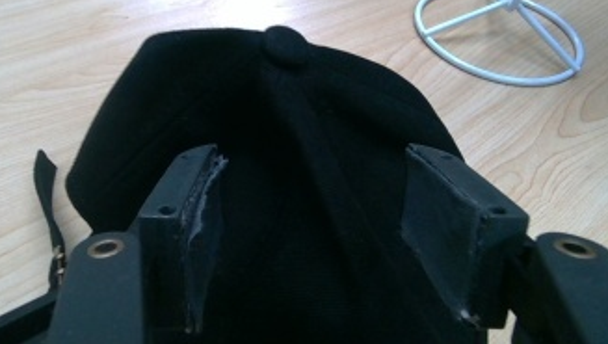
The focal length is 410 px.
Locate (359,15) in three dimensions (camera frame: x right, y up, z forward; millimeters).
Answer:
(47, 134, 345)

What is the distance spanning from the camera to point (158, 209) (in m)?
0.071

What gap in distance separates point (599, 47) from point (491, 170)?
0.628ft

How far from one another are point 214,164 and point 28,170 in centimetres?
18.3

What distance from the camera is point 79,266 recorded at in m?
0.060

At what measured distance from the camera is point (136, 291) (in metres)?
0.056

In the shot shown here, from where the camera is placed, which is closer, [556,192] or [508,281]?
[508,281]

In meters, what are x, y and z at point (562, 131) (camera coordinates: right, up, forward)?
(0.172, 0.028, 0.283)

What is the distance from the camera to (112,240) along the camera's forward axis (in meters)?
0.066

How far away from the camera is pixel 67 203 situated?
0.207 m

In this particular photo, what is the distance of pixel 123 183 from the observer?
0.119 metres

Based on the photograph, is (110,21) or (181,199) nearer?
(181,199)

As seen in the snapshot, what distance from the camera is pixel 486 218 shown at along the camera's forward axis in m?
0.074

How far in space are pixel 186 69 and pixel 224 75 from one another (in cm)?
1.1

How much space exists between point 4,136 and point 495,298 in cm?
26.8

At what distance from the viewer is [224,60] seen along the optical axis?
0.346 ft

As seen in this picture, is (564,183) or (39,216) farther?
(564,183)
